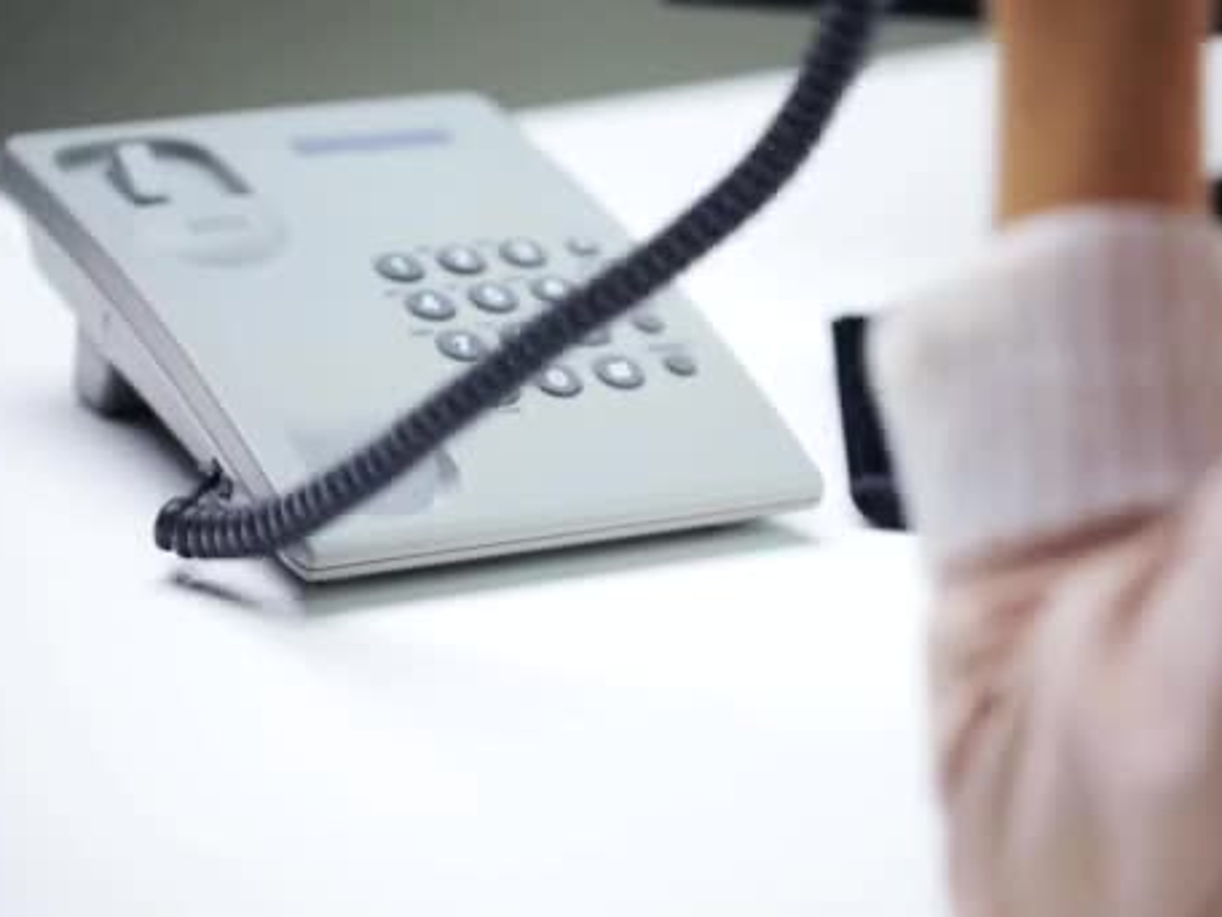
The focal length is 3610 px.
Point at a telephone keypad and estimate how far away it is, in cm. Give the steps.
Position in the image: (513, 307)
Opposite edges: (376, 258), (695, 374)
Span in pixels = √((695 - 376)² + (374 - 258)²) = 339 px
True span ≈ 9.4 cm
Depth = focal length × true span / span in pixels = 3610 × 9.4 / 339 = 100.1 cm
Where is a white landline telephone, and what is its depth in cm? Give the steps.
Position in the image: (389, 312)
Opposite edges: (4, 175), (816, 497)
Span in pixels = √((816 - 4)² + (497 - 175)²) = 874 px
True span ≈ 24.0 cm
Depth = focal length × true span / span in pixels = 3610 × 24.0 / 874 = 99.1 cm
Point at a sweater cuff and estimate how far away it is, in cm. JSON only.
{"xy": [1075, 376], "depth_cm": 65.7}
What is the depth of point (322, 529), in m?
0.915
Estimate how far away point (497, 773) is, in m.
0.849
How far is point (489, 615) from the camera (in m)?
0.926
